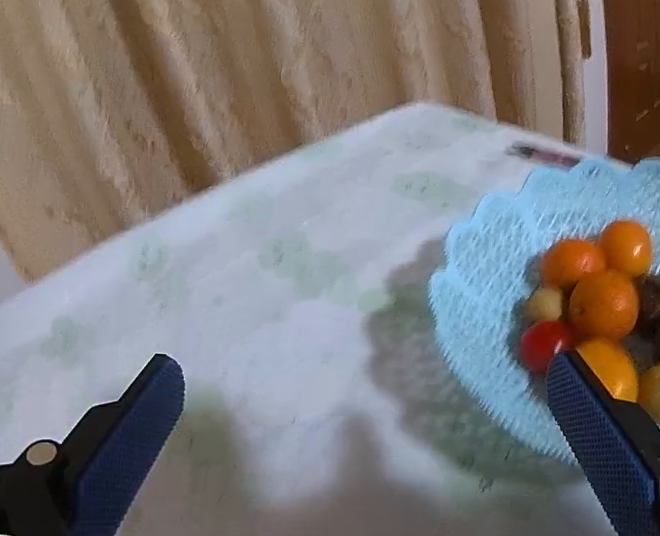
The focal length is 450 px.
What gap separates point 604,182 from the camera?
257mm

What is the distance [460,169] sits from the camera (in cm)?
40.4

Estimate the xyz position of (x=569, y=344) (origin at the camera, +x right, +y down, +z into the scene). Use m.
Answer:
(0.118, 0.041, 0.202)

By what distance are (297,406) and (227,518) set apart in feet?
0.255

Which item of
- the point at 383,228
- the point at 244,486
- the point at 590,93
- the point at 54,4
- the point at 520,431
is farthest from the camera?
the point at 590,93

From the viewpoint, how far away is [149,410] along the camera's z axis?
3.71 inches

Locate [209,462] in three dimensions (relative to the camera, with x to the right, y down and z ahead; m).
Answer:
(-0.070, 0.112, 0.237)

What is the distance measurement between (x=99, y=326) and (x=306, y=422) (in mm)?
230

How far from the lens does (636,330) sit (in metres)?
0.201

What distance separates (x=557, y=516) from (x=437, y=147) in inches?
14.73

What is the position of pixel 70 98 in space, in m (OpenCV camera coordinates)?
(-0.336, -0.206, 0.479)

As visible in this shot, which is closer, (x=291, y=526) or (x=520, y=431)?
(x=520, y=431)

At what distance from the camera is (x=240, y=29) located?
0.610 metres

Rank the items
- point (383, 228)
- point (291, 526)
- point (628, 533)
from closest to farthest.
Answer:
point (628, 533) → point (291, 526) → point (383, 228)

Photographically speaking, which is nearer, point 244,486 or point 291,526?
point 291,526

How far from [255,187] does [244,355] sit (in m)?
0.224

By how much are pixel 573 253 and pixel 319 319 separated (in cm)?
16.8

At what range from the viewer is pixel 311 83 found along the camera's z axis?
636 mm

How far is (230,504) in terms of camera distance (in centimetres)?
21.3

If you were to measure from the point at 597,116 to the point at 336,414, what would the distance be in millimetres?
1463

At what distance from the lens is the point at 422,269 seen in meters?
0.315

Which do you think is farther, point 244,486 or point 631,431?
point 244,486

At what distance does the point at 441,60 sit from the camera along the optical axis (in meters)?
0.784
